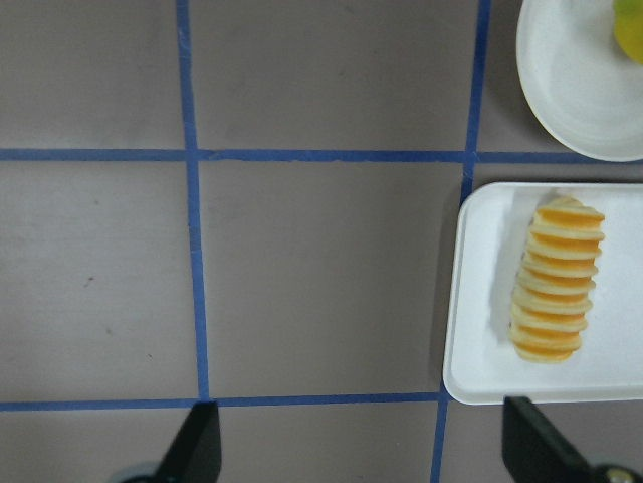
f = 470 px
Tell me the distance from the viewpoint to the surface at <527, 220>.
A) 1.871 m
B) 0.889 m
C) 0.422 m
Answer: C
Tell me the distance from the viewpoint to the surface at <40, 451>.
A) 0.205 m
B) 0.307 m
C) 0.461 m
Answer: C
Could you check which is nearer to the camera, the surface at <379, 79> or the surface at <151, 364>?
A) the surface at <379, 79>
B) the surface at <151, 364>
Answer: A
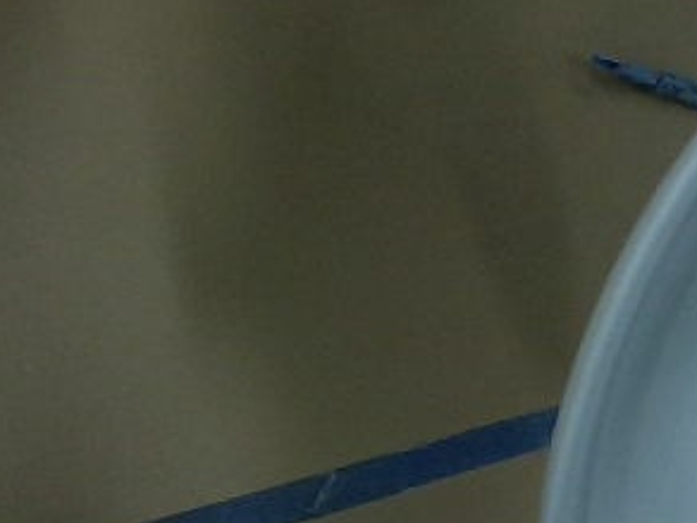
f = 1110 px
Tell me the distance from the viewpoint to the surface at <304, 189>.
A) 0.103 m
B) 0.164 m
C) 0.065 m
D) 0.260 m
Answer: D
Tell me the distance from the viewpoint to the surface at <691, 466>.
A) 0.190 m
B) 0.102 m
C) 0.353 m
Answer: A
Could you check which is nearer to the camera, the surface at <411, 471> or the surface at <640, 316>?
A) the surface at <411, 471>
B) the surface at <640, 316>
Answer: B
